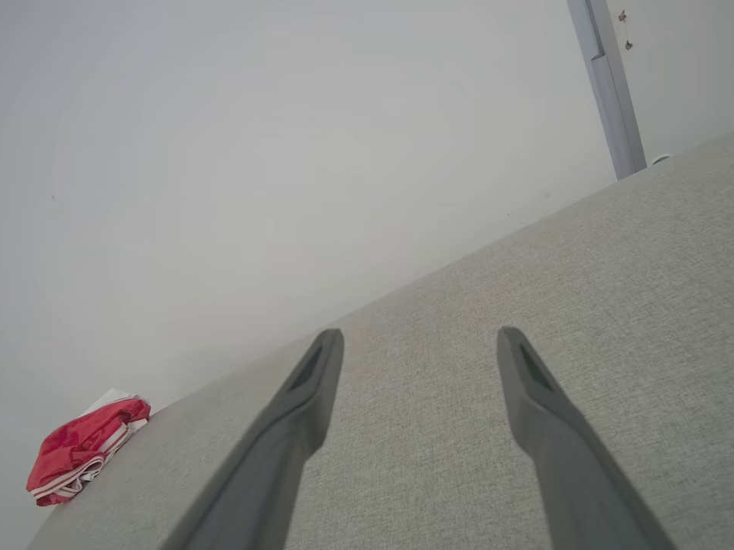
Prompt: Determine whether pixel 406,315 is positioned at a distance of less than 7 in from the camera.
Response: No

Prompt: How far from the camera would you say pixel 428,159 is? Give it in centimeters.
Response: 55.5 cm

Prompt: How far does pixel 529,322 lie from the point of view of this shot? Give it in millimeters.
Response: 276 mm

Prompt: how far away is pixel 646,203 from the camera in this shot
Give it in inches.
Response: 12.5 in

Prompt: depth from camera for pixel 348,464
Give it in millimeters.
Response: 272 mm

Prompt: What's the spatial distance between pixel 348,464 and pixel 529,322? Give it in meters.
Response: 0.168 m

